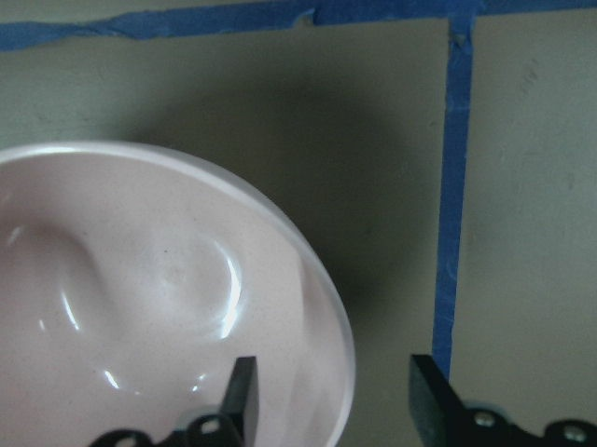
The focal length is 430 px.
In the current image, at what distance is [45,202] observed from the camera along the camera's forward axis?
0.171 meters

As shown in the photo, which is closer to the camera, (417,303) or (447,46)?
(447,46)

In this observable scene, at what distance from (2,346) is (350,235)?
5.80 inches

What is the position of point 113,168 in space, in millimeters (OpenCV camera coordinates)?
(-74, -21, 168)

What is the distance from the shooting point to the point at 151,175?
0.172m

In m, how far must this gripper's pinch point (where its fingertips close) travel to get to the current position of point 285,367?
0.020

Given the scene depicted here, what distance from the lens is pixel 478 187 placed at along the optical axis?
0.604 feet

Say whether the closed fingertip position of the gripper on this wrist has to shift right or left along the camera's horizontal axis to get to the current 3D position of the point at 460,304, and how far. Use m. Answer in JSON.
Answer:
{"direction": "right", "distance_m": 0.063}

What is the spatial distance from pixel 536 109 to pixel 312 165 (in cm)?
9.3

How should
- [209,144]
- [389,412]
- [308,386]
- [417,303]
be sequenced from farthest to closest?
[389,412]
[417,303]
[209,144]
[308,386]

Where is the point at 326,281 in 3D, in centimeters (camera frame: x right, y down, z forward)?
(0.7, 1.8, 12.8)

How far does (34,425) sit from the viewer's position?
0.551 feet

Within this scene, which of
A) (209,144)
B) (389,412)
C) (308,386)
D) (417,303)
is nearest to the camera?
(308,386)

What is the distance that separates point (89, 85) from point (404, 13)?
0.408 ft

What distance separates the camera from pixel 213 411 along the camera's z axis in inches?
4.56

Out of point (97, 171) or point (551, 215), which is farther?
point (551, 215)

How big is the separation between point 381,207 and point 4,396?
16.8cm

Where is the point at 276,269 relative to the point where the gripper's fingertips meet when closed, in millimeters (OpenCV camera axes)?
(-22, -39, 22)

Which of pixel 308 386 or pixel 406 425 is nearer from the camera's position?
pixel 308 386

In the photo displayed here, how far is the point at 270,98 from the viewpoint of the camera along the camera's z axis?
171 millimetres

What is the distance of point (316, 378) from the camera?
0.488 feet

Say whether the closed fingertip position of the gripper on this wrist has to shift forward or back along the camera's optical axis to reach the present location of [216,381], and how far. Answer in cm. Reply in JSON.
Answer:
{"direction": "forward", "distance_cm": 3.8}

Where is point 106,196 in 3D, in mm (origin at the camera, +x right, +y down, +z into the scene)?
(-80, -10, 175)

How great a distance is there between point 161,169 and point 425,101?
0.108 meters

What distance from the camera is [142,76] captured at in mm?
168

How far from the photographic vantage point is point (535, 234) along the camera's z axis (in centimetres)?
19.2

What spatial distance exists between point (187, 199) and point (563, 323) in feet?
0.612
